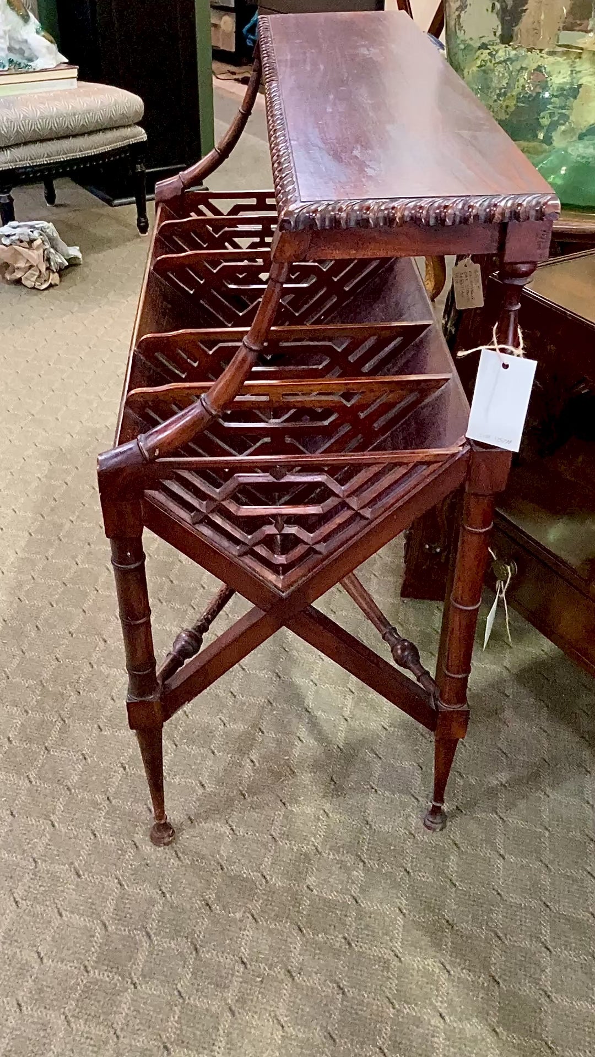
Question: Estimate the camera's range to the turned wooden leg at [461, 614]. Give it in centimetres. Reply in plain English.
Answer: The distance from the camera to the turned wooden leg at [461, 614] is 126 cm.

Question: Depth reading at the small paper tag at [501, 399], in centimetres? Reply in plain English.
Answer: The camera is separated from the small paper tag at [501, 399] by 110 cm.

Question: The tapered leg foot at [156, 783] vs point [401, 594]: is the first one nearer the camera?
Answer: yes

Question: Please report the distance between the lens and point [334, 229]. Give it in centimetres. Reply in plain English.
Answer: The distance from the camera to point [334, 229] is 100 cm.

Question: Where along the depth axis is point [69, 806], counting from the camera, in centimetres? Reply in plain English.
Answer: In camera coordinates, point [69, 806] has a depth of 148 cm.

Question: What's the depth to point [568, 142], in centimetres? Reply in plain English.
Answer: The camera is separated from point [568, 142] by 141 cm.

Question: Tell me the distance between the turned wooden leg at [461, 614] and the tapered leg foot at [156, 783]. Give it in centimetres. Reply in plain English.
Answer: The distance of the turned wooden leg at [461, 614] from the tapered leg foot at [156, 783] is about 41 cm.

